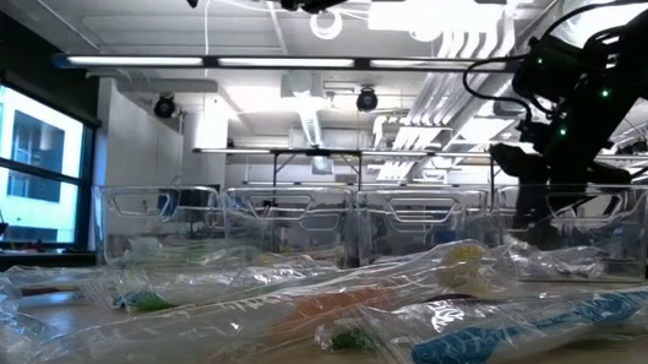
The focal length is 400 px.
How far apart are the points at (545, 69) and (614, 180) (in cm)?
17.3
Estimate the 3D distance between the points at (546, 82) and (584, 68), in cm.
4.2
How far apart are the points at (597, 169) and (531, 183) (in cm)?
10.5
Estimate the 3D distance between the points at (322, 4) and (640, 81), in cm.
36.6
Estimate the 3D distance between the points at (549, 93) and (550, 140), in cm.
6.0
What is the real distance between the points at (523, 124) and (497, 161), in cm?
8.4
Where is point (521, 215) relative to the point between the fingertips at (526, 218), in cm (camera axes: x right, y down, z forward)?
-1.4, -0.5, -1.6
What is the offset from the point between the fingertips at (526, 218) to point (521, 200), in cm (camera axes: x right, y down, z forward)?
-1.6, -2.6, -2.0
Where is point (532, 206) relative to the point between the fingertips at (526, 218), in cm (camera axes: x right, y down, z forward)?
-0.8, -1.7, -3.6
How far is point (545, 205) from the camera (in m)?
0.561
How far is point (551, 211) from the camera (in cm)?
55.2
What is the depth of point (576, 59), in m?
0.474
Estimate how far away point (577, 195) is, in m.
0.521
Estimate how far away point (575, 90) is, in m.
0.493
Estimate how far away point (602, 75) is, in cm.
45.9
